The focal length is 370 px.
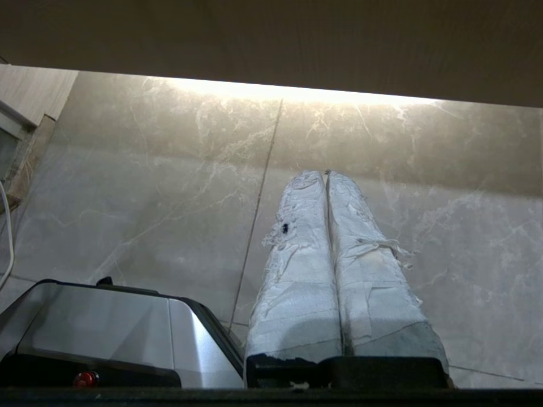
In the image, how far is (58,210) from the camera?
33.49 inches

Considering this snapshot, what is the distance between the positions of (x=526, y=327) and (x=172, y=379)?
1.888ft

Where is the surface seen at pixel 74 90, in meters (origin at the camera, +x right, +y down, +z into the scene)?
(-0.502, -0.289, 0.963)

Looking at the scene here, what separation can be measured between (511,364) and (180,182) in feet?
2.355

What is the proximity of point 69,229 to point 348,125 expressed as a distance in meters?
0.652

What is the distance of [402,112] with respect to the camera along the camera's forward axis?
782 millimetres

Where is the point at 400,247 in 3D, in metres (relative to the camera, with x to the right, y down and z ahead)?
(0.244, 0.084, 0.685)

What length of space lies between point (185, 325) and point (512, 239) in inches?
23.26

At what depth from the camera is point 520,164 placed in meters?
0.699

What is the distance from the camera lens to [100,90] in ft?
3.113

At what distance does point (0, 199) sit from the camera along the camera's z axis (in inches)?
33.29

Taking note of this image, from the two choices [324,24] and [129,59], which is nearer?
[324,24]

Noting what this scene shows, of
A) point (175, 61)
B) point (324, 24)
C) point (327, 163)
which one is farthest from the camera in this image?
point (327, 163)

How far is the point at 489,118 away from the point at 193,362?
28.68 inches

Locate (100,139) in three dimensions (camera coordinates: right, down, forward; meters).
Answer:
(-0.405, -0.151, 0.897)

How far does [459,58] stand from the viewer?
47.5 cm

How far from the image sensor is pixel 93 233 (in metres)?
0.814

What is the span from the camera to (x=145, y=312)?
0.485 metres

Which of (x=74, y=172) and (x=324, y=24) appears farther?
(x=74, y=172)

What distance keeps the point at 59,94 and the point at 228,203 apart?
20.79 inches

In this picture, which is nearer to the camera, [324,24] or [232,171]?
[324,24]

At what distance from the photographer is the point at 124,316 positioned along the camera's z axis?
0.489 m

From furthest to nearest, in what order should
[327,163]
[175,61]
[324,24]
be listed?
[327,163], [175,61], [324,24]
